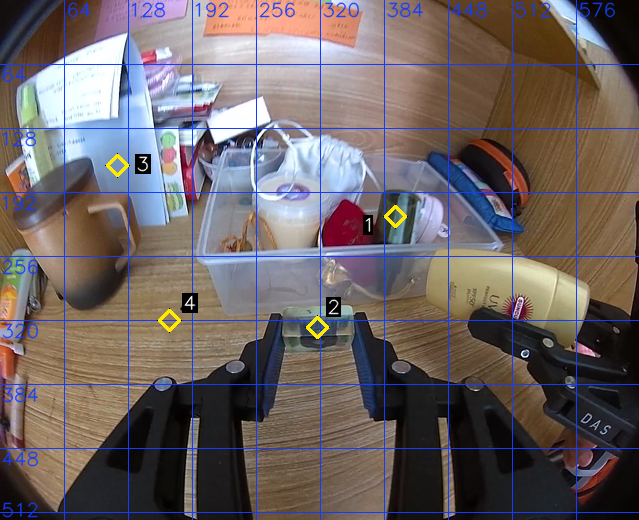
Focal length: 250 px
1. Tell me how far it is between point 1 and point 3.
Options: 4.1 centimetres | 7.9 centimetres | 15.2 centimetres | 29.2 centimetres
29.2 centimetres
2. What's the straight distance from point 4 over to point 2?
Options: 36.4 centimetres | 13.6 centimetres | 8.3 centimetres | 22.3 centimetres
13.6 centimetres
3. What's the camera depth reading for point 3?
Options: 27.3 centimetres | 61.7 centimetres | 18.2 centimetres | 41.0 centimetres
18.2 centimetres
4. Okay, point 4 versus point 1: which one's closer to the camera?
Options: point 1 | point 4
point 4
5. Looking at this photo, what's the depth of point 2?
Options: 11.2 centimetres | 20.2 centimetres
11.2 centimetres
